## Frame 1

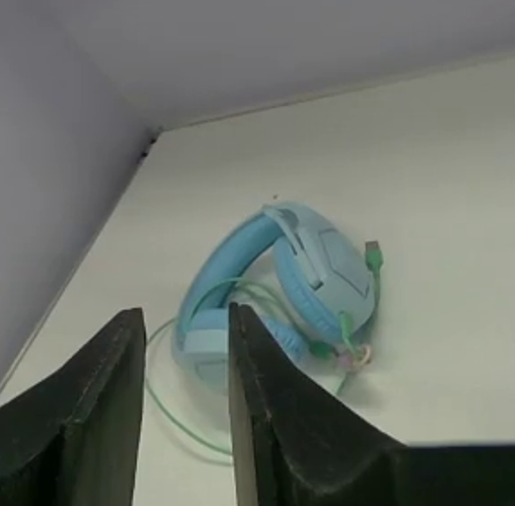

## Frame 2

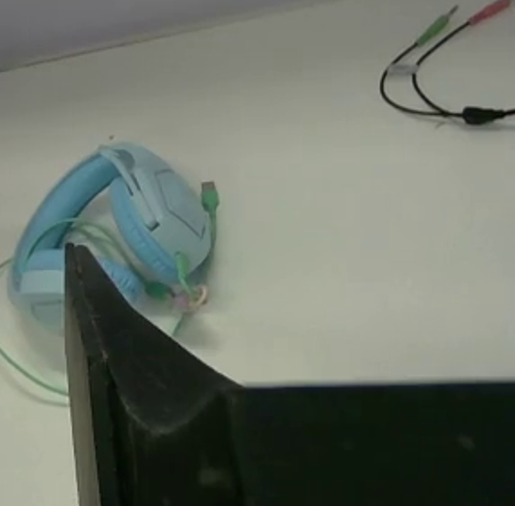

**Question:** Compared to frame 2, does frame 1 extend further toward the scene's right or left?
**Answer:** left

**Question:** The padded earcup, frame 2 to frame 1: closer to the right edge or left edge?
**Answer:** right edge

